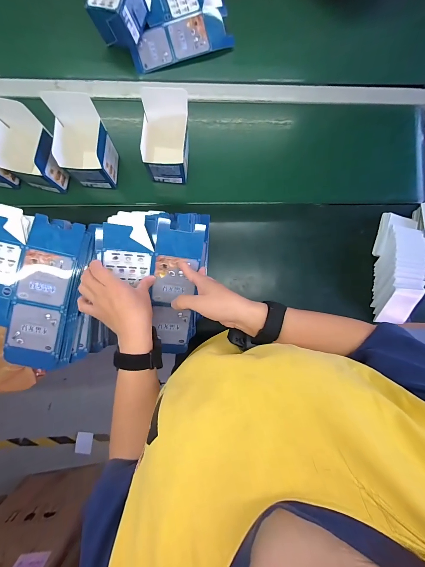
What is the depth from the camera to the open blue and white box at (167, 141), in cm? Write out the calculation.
Opposite edges: (166, 87), (165, 183)
Real size across the view ~ 19.6 cm
Size in pixels = sqrt((166 - 165)**2 + (183 - 87)**2) = 96 px
Focal length ~ 260 px
Depth = focal length * real size / size in pixels = 260 * 19.6 / 96 = 53.1 cm
